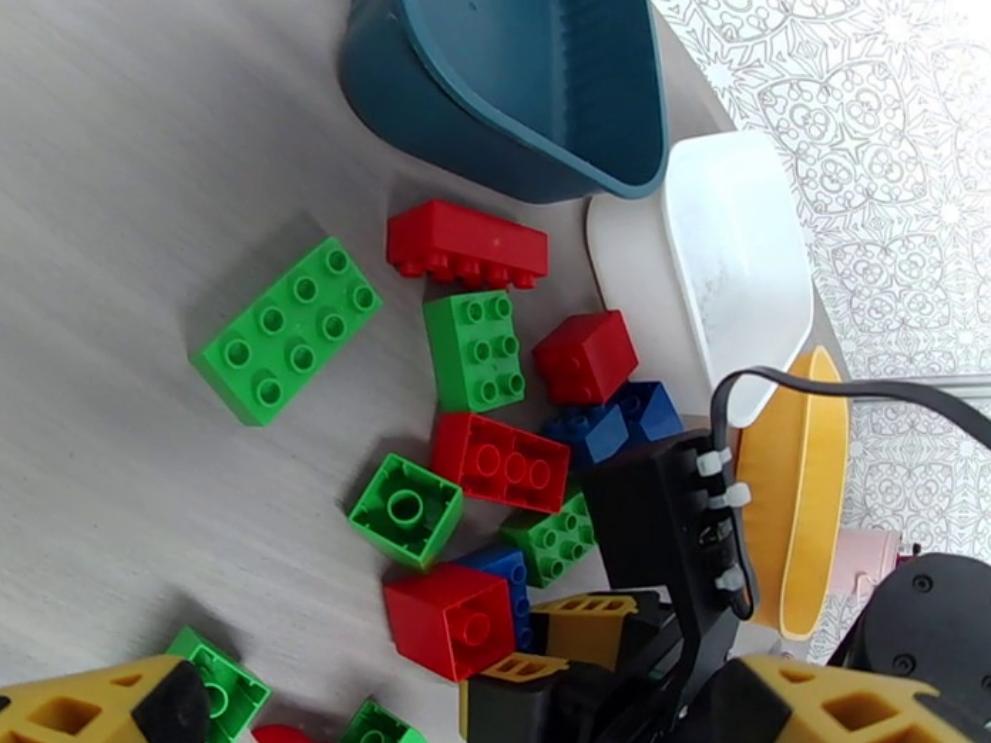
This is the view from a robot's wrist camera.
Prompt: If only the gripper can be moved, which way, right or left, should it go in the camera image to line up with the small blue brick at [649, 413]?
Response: right

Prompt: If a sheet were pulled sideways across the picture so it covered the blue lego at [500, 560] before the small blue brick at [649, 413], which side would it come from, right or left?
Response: left

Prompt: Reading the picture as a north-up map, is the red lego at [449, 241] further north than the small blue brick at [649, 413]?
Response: yes

